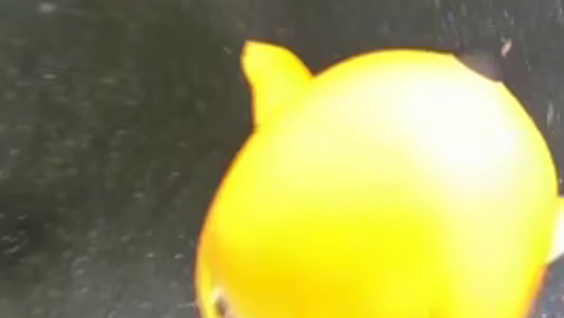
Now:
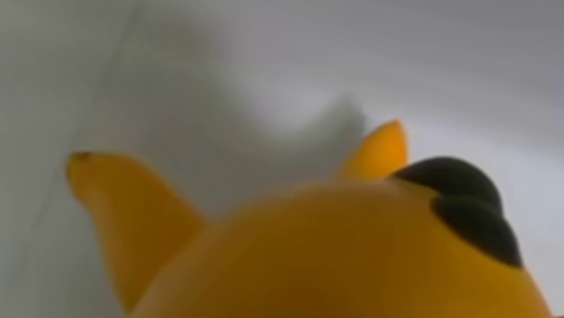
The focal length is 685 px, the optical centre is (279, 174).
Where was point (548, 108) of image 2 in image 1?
out of view
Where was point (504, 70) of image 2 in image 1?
out of view
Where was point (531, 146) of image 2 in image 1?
out of view
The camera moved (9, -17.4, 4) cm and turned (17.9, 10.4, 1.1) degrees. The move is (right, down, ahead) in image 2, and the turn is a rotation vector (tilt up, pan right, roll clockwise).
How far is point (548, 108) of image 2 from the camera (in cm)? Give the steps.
Match in image 1: out of view, so can't triangulate
Depth by eye ≈ 20.2 cm
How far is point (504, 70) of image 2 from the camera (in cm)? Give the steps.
Match in image 1: out of view, so can't triangulate
Depth by eye ≈ 20.6 cm
